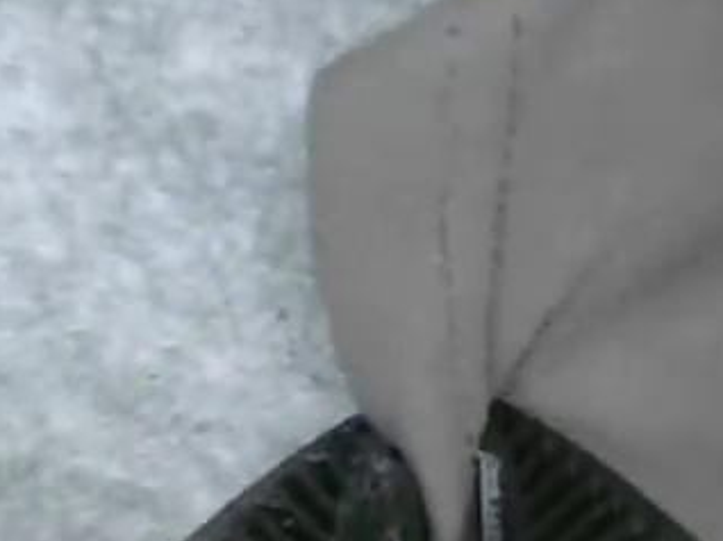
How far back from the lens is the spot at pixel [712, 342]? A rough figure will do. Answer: 12 cm, roughly.
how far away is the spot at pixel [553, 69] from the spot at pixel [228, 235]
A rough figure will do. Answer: roughly 4 cm
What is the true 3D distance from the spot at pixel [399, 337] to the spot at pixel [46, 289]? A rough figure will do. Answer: Just about 4 cm.
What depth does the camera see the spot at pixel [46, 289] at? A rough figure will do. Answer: That's 11 cm.
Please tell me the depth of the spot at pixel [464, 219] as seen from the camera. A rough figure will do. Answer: The depth is 11 cm.
